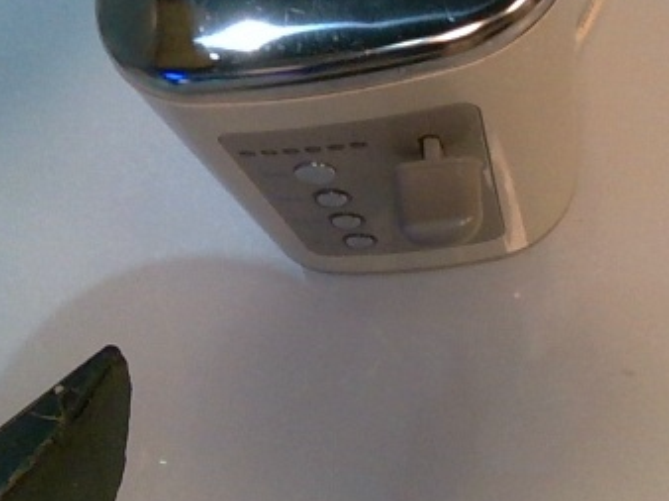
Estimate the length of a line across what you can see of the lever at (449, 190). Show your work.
True size ≈ 2.8 cm
Opposite edges: (398, 190), (481, 190)
Apparent size = 481 − 398 = 83 px
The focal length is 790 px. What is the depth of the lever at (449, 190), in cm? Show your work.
Distance = focal length × true size / apparent size = 790 × 2.8 / 83 = 26.7 cm
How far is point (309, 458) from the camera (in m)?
0.356
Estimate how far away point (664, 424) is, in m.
0.332
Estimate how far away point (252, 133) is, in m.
0.240
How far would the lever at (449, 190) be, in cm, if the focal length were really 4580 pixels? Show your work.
Distance = focal length × true size / apparent size = 4580 × 2.8 / 83 = 154.5 cm
